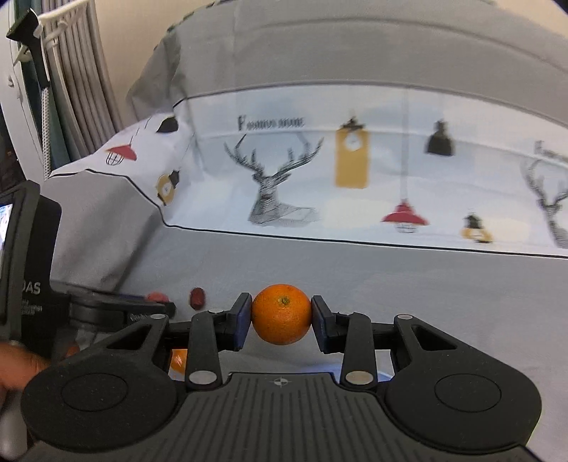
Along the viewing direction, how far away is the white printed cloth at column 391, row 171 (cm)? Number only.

44.8

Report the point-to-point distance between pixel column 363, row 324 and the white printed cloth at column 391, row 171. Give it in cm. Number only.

42.6

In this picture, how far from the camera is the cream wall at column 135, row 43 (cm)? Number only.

61.2

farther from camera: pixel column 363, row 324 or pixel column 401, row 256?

pixel column 401, row 256

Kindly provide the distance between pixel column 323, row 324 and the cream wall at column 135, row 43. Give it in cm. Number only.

98.8

